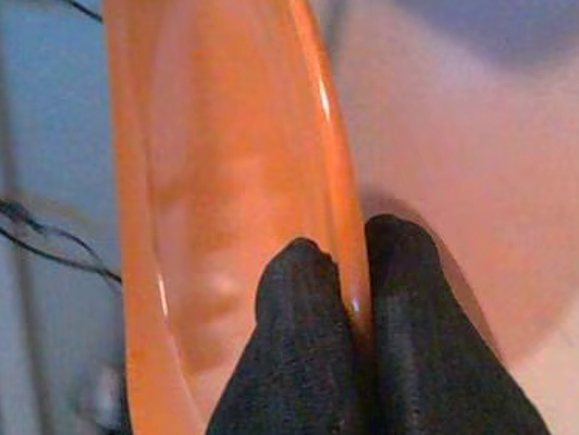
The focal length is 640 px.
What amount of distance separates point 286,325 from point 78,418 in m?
0.681

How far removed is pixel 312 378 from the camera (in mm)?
66

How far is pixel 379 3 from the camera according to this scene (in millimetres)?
222

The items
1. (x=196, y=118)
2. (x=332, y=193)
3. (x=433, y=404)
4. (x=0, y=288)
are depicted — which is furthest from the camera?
(x=0, y=288)

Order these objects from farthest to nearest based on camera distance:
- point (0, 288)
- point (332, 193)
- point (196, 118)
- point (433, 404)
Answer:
point (0, 288)
point (196, 118)
point (332, 193)
point (433, 404)

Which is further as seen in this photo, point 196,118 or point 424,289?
point 196,118

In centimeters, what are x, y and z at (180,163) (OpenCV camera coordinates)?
(-3.8, -1.8, 22.0)

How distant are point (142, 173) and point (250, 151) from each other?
0.097m

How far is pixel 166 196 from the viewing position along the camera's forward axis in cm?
23.8

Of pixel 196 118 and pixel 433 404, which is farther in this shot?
pixel 196 118

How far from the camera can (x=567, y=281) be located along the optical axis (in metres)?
0.125

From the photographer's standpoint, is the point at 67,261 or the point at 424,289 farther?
the point at 67,261

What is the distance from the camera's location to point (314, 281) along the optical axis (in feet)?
0.257

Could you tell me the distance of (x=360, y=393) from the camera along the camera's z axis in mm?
73

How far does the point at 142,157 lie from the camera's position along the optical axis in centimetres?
25.2

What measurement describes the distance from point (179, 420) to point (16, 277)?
368mm

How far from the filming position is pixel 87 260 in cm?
56.3

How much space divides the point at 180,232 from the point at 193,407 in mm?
64

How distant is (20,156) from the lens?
500 millimetres

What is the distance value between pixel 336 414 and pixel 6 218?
495 mm

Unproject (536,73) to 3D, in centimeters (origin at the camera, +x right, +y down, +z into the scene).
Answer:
(5.3, -3.1, 13.4)

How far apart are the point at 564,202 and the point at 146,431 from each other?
0.195 meters

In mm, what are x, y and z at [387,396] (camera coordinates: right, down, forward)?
(10, 19, 66)
